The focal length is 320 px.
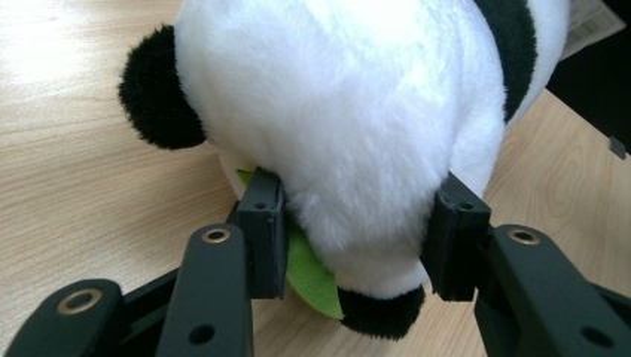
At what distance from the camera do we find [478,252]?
74 mm

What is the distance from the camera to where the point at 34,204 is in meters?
0.117

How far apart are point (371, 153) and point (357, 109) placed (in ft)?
0.037

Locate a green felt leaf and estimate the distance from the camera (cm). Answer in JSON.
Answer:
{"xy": [310, 271], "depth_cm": 9.2}

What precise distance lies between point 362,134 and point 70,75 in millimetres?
157

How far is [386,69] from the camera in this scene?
0.076 metres

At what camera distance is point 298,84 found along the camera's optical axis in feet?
0.255

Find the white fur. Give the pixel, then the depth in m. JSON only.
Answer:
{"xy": [357, 149], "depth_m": 0.080}

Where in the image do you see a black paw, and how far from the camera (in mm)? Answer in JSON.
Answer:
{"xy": [380, 313], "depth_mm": 99}

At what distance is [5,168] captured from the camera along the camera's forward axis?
121mm

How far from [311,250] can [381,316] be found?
3.1 cm

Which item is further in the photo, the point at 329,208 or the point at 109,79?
the point at 109,79

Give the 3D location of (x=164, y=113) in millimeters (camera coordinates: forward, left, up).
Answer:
(95, 45, 19)

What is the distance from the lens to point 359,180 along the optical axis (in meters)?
0.082

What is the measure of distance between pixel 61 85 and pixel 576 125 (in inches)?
20.46

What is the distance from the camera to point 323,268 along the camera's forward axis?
0.093 meters

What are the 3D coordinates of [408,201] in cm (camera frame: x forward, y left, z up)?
(8.3, -2.4, -0.6)

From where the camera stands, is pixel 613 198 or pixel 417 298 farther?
pixel 613 198

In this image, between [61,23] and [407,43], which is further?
[61,23]

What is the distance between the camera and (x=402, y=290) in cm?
9.8
